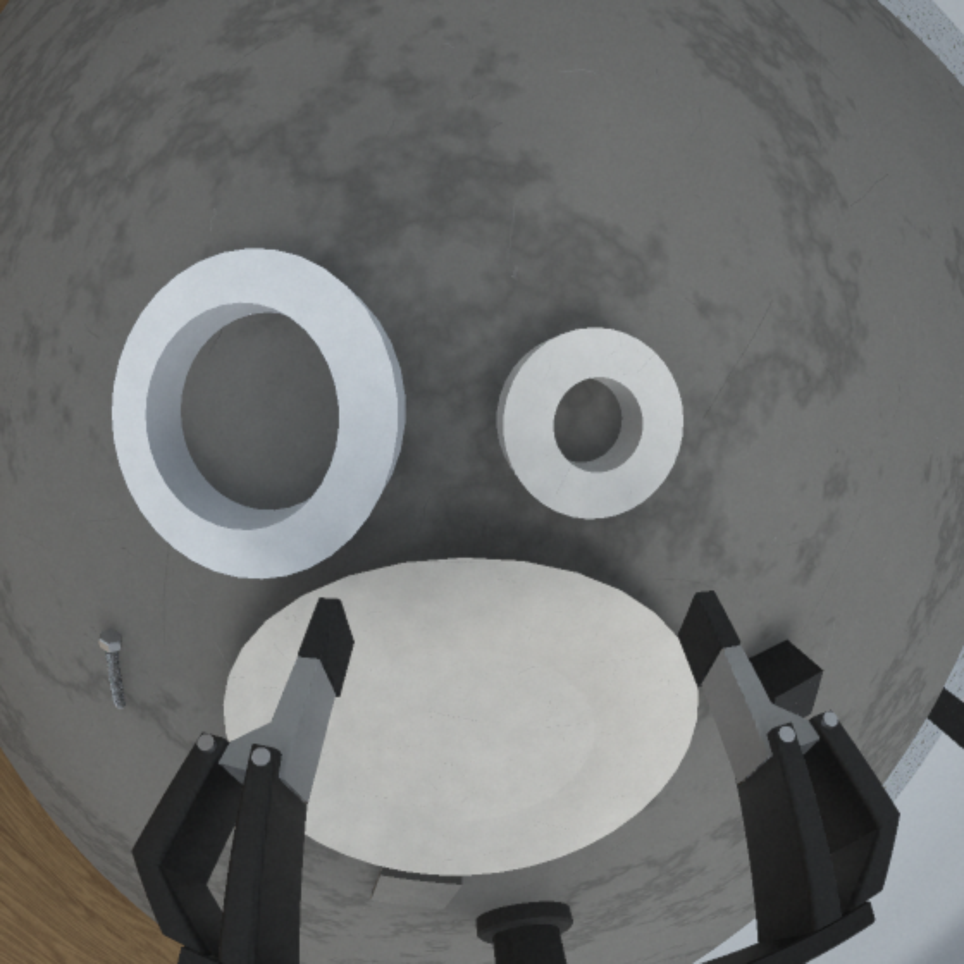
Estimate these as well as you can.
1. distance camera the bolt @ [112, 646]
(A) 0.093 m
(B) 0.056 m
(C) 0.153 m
C
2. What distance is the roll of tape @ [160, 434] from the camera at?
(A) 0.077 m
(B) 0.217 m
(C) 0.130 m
C
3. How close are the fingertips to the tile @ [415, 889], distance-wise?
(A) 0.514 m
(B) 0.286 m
B
